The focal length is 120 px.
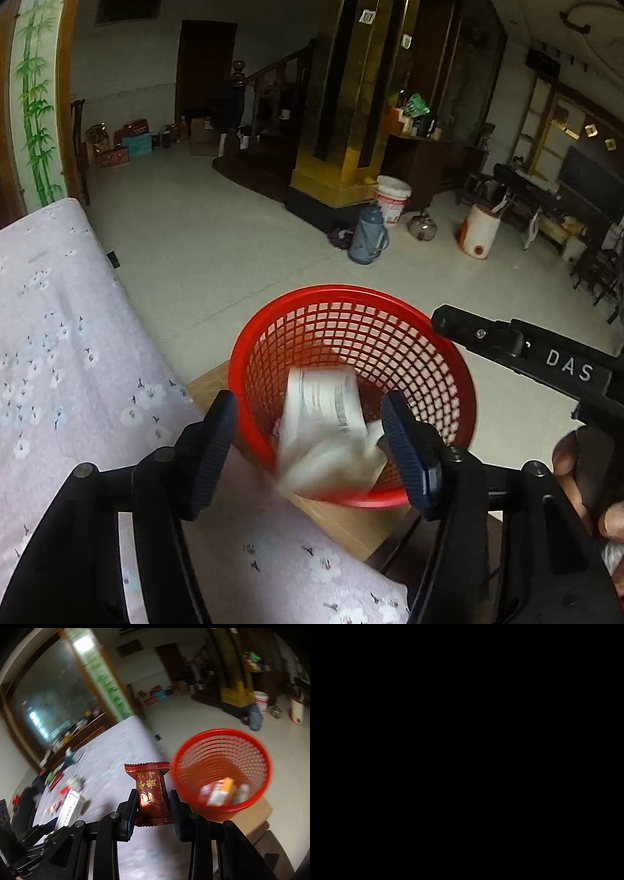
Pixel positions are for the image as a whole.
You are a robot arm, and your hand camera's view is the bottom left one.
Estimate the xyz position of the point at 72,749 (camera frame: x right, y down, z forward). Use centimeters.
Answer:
(-92.3, -13.3, 114.0)

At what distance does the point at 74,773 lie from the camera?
0.536 metres

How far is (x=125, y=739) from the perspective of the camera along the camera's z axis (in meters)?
0.519

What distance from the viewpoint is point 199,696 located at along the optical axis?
247.8cm

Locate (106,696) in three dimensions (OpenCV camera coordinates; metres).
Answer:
(-0.511, -0.717, 1.105)

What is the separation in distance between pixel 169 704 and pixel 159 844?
338.8cm

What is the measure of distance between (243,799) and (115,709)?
137.8 centimetres

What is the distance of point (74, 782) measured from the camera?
1.182 feet

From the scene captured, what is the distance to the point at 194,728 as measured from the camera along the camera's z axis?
173.0 cm

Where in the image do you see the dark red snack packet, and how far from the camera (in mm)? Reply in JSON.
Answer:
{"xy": [152, 793], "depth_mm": 109}

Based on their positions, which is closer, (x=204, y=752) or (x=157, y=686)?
(x=204, y=752)

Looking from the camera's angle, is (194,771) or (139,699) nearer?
(194,771)

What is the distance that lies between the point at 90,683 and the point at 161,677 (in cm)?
391.3

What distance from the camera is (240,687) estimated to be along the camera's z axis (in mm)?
1100

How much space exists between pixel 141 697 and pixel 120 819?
15.042ft

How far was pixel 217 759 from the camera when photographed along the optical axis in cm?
29.2

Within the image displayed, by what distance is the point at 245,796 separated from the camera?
0.701ft

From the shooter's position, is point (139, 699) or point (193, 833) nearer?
point (193, 833)
